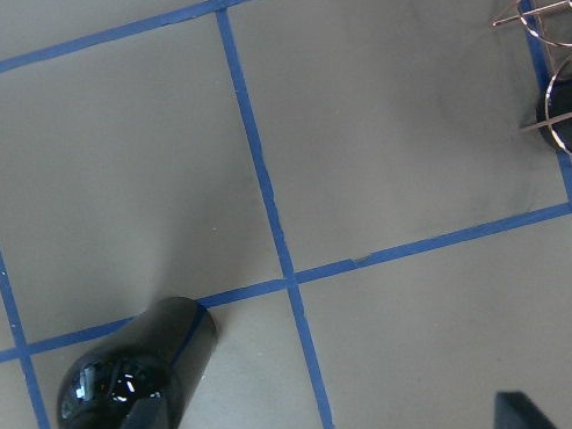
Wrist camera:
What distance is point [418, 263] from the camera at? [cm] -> 45.0
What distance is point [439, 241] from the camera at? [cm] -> 44.8
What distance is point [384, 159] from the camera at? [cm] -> 44.7
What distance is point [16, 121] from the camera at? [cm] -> 46.0
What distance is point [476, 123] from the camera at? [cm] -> 44.2
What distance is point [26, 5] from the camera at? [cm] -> 45.4
